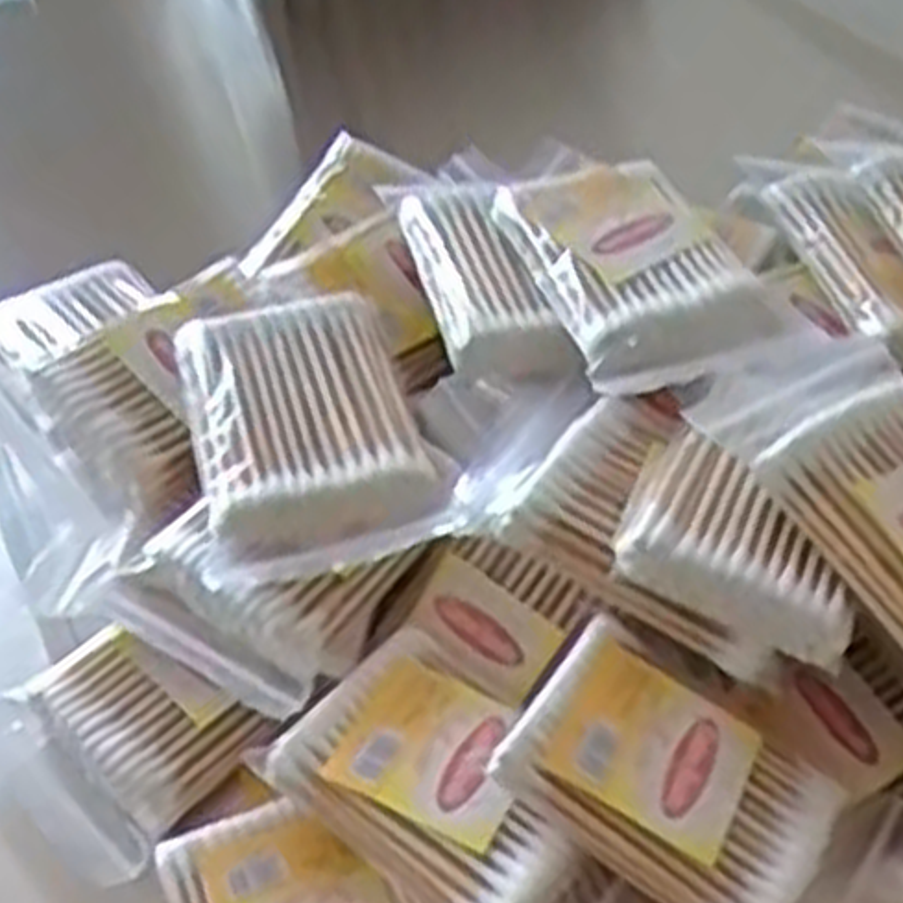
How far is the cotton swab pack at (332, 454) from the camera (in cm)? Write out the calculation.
Edges: (295, 299), (351, 566)
Actual size ≈ 7.3 cm
Size in the image = √((351 − 295)² + (566 − 299)²) = 273 px
Focal length ≈ 1470 px
Depth = focal length × actual size / size in the image = 1470 × 7.3 / 273 = 39.3 cm
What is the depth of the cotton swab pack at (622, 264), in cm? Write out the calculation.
Edges: (579, 167), (699, 375)
Actual size ≈ 6.6 cm
Size in the image = √((699 − 579)² + (375 − 167)²) = 240 px
Depth = focal length × actual size / size in the image = 1470 × 6.6 / 240 = 40.4 cm
